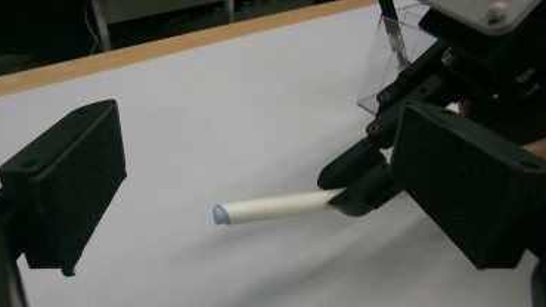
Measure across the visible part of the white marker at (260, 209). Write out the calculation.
Actual size ≈ 7.0 cm
Edge pixels: (214, 216), (329, 200)
Size in pixels = √((329 − 214)² + (216 − 200)²) = 116 px
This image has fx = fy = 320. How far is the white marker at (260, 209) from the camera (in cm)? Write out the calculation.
Distance = focal length × actual size / size in pixels = 320 × 7.0 / 116 = 19.3 cm
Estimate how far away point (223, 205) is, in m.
0.179
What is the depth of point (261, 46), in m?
0.483
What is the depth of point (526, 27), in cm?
12.6
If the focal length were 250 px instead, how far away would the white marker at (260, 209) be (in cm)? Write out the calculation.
Distance = focal length × actual size / size in pixels = 250 × 7.0 / 116 = 15.1 cm
